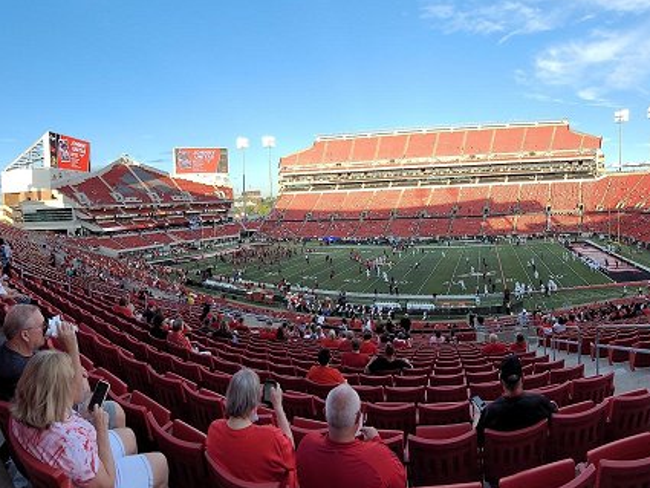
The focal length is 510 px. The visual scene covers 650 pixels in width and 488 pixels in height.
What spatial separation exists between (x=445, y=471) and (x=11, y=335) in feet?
11.1

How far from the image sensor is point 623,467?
284 cm

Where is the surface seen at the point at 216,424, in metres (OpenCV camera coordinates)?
(-0.68, 1.14, 3.18)

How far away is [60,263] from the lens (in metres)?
27.4

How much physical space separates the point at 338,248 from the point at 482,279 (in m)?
28.8

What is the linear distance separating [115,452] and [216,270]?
148 ft

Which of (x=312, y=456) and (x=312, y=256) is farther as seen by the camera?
(x=312, y=256)

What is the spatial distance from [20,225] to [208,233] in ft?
87.3

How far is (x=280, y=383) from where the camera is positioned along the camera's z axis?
272 inches

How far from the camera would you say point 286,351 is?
1094 cm

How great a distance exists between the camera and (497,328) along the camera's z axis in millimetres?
21227

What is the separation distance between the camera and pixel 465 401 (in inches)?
222

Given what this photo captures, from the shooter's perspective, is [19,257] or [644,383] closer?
[644,383]

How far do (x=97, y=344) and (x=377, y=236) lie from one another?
2626 inches

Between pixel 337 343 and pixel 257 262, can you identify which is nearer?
pixel 337 343

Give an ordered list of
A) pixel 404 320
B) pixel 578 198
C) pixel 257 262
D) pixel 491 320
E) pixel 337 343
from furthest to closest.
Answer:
pixel 578 198 → pixel 257 262 → pixel 491 320 → pixel 404 320 → pixel 337 343

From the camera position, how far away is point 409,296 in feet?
109

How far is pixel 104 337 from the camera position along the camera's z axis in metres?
8.65

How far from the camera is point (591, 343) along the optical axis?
12.0 m

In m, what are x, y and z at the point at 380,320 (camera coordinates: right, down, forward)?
(2.73, 3.84, 25.24)

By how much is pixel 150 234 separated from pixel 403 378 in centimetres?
7108

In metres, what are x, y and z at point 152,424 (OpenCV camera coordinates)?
(-1.27, 1.33, 3.71)

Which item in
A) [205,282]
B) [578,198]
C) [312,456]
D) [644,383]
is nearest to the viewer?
[312,456]
